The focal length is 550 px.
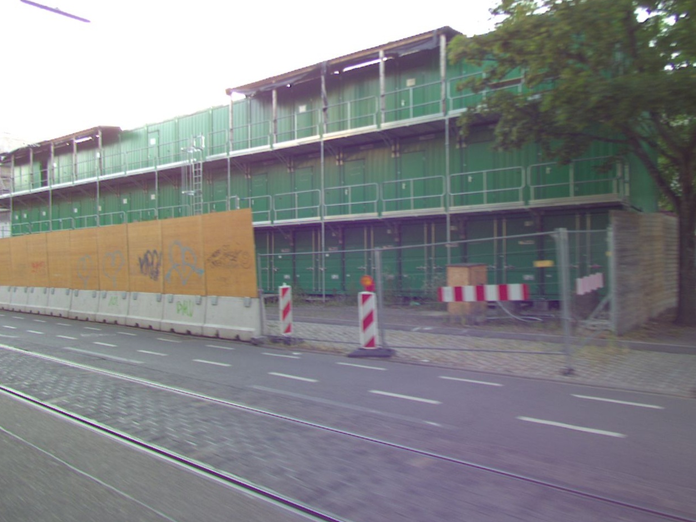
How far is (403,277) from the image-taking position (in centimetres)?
1913

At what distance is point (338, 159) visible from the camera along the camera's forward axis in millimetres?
20669

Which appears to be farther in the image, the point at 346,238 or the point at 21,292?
the point at 21,292

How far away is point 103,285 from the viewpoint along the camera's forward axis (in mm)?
17788

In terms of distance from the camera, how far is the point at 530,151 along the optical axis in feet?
54.1

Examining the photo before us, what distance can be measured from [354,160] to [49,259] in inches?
465

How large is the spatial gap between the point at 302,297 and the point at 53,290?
9143 millimetres

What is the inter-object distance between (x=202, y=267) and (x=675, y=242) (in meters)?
12.3

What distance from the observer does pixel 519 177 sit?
16.7 meters

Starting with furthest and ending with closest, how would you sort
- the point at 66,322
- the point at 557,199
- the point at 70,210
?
the point at 70,210 → the point at 66,322 → the point at 557,199

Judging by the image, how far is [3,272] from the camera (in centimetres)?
2398

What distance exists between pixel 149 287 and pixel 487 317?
369 inches

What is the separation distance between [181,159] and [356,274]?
11.4 metres

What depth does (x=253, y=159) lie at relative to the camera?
2274cm

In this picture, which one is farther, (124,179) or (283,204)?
(124,179)

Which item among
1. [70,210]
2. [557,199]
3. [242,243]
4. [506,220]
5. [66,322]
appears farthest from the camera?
[70,210]

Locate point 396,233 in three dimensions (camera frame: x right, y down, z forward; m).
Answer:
(1.66, -0.93, 19.10)

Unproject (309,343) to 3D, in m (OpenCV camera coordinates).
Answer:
(-0.82, 1.70, 11.74)

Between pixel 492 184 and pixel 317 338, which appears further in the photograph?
pixel 492 184

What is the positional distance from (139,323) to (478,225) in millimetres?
10619

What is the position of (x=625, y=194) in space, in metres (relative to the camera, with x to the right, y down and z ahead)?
(7.10, -1.65, 14.15)

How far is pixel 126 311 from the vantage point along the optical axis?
1655 cm

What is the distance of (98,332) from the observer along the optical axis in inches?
604
